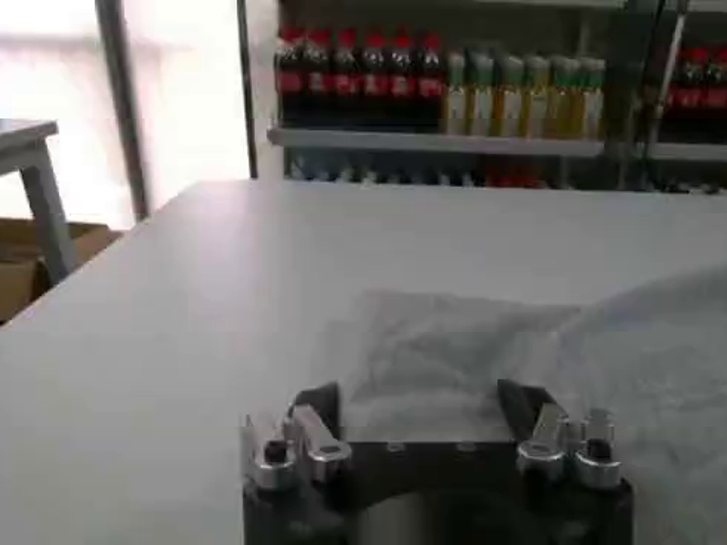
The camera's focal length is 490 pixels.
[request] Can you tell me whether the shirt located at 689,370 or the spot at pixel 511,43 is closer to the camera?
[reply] The shirt located at 689,370.
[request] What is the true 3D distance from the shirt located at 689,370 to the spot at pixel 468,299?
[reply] 13.0 centimetres.
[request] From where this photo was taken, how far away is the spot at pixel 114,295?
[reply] 32.7 centimetres.
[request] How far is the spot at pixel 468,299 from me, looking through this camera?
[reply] 31.9 centimetres.
